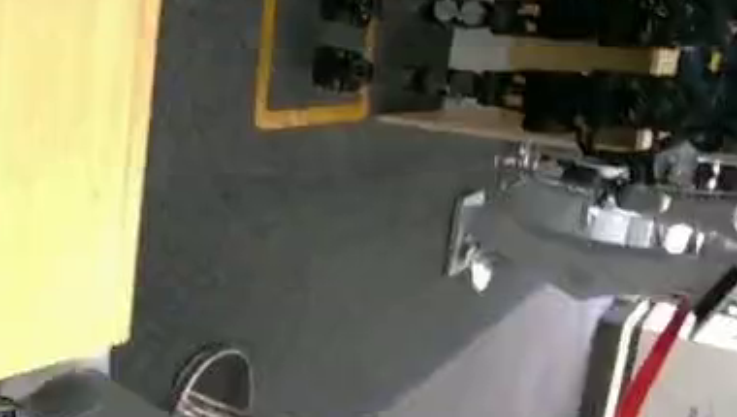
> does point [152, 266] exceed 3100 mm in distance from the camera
Nope.
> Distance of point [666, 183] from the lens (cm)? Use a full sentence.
The camera sees point [666, 183] at a depth of 200.2 cm.
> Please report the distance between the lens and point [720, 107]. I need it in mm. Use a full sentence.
Looking through the camera, point [720, 107] is about 1914 mm away.
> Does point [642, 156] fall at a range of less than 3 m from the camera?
Yep.
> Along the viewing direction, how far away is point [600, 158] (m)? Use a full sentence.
Point [600, 158] sits 2.137 m from the camera.
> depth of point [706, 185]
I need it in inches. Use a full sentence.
Measured from the camera, point [706, 185] is 77.4 in away.
